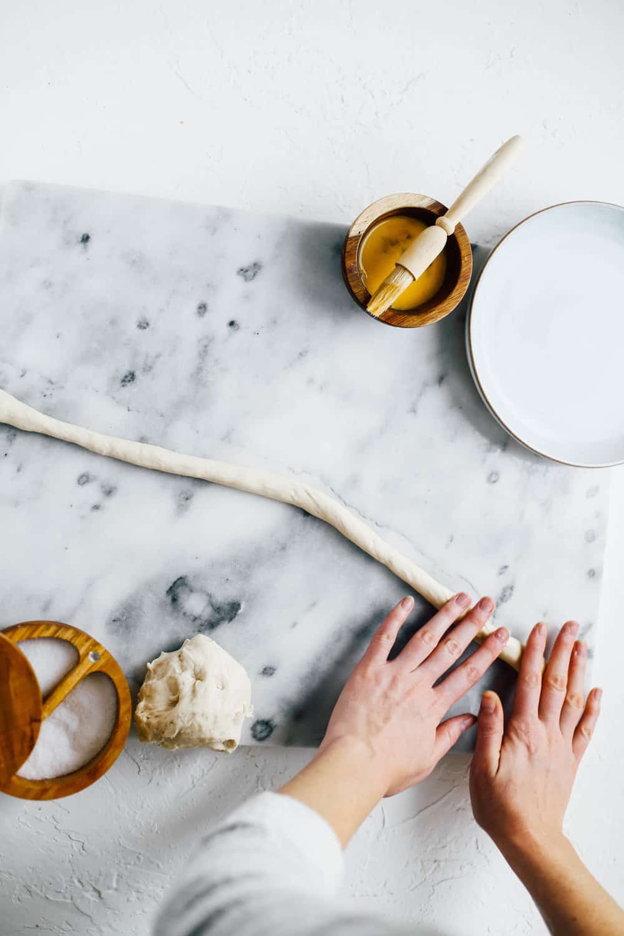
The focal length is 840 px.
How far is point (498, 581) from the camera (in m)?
0.695
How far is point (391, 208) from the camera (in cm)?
64.2
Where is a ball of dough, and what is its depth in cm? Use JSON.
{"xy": [195, 698], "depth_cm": 60.7}
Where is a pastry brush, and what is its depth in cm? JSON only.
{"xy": [442, 230], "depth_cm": 62.5}
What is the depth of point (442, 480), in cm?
69.2
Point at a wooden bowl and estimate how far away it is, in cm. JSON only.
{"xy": [451, 250], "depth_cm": 65.2}
